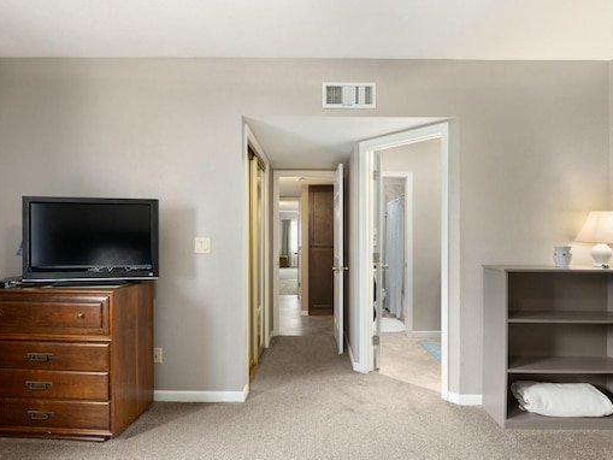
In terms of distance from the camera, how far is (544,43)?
2.58 m

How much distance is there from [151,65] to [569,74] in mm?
3072

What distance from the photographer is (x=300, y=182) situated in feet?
21.0

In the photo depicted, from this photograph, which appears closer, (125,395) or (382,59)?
(125,395)

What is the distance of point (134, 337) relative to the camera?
2491 millimetres

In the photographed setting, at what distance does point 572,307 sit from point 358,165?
2008mm

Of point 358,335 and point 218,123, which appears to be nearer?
point 218,123

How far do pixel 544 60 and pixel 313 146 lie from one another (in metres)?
1.95

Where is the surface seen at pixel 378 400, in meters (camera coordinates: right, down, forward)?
(0.54, 1.27, 2.82)

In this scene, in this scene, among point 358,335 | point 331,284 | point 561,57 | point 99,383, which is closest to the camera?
point 99,383

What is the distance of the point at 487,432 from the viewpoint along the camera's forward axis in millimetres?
2345

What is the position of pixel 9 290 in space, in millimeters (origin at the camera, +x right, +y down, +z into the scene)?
(-1755, 360, 2275)

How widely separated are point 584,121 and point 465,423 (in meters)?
2.33

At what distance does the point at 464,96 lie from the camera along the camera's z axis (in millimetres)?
2831

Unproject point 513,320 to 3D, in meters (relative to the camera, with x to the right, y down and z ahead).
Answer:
(1.34, 0.59, 2.43)

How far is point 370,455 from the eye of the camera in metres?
2.09

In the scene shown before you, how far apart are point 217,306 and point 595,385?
2785 millimetres

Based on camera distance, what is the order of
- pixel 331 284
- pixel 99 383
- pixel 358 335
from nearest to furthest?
1. pixel 99 383
2. pixel 358 335
3. pixel 331 284

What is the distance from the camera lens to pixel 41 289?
2273 millimetres

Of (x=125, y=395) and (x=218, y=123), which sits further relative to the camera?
(x=218, y=123)

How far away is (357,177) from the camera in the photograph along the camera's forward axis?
139 inches

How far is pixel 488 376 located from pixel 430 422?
0.56 m

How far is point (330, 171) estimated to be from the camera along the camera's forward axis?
486cm
